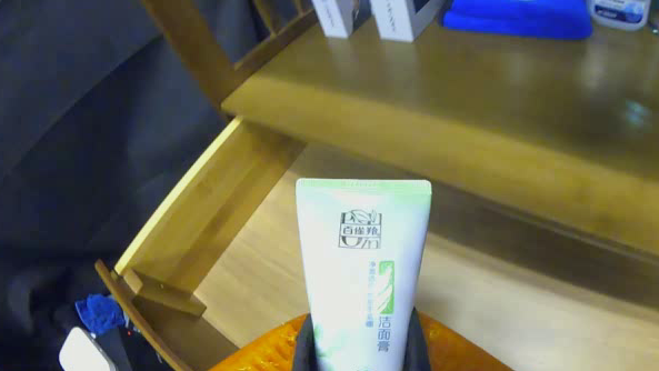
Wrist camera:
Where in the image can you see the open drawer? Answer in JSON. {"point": [537, 304]}
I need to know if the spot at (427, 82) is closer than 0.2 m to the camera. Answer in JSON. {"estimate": false}
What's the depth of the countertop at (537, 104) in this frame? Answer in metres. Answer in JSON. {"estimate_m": 0.212}
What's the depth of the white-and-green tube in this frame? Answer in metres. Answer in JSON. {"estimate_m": 0.108}
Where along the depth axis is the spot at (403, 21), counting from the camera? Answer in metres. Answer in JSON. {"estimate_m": 0.276}
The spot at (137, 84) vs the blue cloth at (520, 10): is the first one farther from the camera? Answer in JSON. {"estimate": true}
